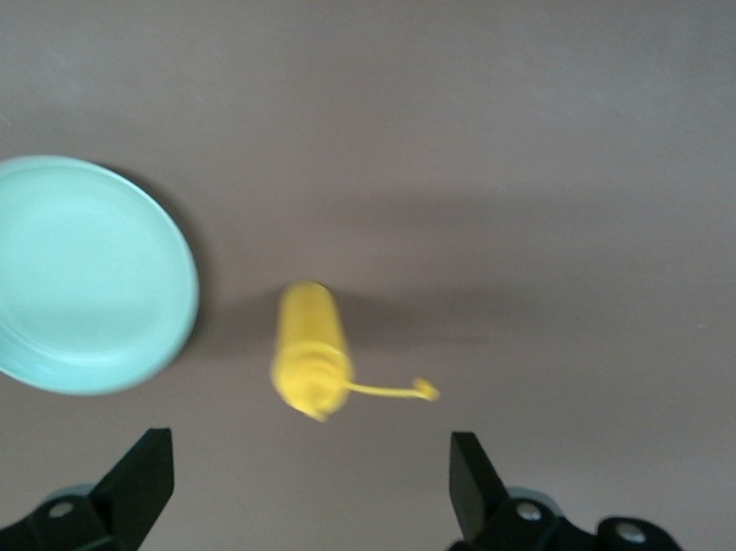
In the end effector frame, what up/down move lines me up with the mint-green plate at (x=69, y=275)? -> I'd say 0.028 m up.
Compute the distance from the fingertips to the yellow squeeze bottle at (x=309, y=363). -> Close to 0.129 m.
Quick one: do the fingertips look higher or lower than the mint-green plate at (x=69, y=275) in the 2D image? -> The fingertips are lower in the 2D image.
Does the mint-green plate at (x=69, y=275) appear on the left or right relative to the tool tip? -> From what I can see, left.
